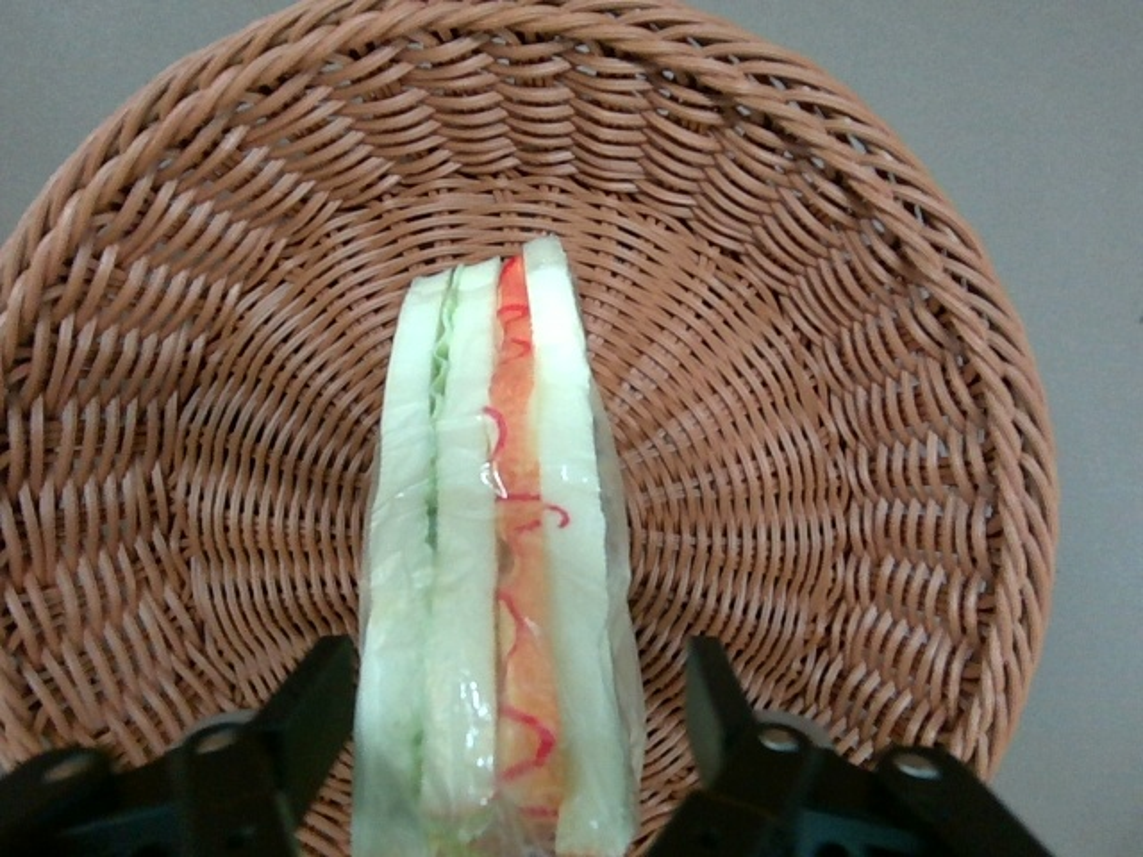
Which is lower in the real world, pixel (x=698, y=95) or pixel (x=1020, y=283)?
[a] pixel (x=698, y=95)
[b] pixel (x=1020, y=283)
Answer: [b] pixel (x=1020, y=283)
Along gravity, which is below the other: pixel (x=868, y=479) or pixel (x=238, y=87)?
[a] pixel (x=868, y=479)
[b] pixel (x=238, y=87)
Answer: [a] pixel (x=868, y=479)
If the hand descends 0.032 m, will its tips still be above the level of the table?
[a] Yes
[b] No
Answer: [a] Yes
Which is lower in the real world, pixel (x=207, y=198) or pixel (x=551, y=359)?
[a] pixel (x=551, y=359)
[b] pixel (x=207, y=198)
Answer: [b] pixel (x=207, y=198)
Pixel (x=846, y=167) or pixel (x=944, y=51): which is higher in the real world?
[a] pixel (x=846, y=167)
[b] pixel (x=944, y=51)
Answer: [a] pixel (x=846, y=167)
